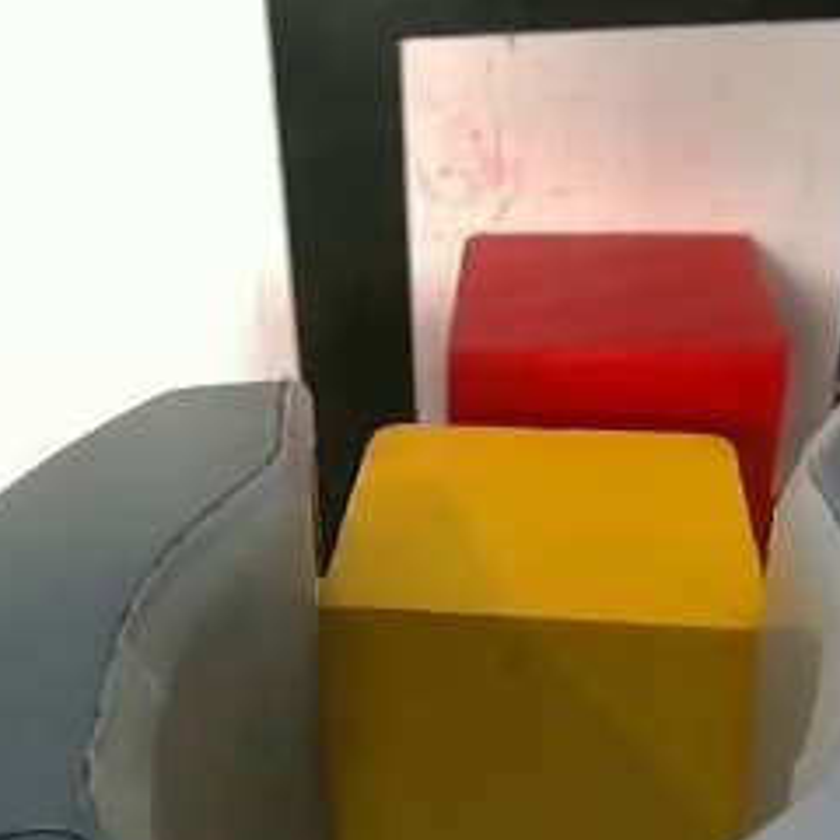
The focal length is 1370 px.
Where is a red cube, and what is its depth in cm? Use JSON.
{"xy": [579, 330], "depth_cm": 16.5}
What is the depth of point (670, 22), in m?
0.177
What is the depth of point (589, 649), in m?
0.119
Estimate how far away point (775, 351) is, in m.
0.157
